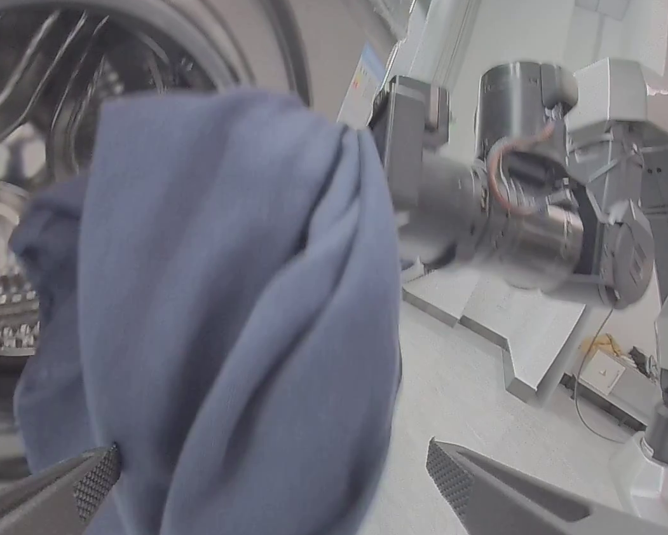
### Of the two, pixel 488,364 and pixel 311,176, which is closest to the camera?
pixel 311,176

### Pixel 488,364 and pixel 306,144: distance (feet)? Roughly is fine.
7

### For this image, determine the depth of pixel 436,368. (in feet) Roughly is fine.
5

